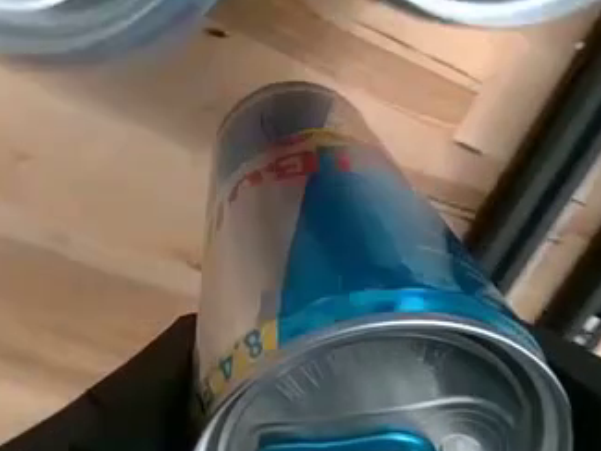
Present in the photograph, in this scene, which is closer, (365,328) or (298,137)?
(365,328)

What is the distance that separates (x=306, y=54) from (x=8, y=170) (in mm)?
113

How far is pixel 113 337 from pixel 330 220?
0.184 meters

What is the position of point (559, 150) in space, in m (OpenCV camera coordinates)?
(0.096, -0.028, 0.220)

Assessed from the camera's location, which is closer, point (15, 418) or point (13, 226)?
point (13, 226)

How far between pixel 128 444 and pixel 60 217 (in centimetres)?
17.8

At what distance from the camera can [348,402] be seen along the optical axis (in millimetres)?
76

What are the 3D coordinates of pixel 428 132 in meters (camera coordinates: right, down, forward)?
(0.049, -0.036, 0.228)

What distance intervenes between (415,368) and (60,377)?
0.709 ft

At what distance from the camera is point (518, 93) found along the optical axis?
0.226 metres

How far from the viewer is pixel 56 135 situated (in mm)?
211

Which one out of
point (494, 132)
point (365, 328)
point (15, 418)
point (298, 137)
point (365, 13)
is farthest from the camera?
point (15, 418)

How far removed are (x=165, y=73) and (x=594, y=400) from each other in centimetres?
17.4

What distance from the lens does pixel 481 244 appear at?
0.243 meters

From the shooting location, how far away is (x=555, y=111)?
0.736 ft

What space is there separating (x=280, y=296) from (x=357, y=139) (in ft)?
0.196

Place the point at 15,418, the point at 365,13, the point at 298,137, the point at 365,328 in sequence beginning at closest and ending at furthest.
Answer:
the point at 365,328 → the point at 298,137 → the point at 365,13 → the point at 15,418

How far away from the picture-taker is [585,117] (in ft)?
0.700

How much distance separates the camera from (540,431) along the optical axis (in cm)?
7.8

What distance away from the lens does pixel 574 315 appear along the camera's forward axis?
9.97 inches

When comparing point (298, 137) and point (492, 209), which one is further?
point (492, 209)

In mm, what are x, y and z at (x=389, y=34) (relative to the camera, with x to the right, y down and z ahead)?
(31, -67, 211)

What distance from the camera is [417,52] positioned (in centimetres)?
21.5
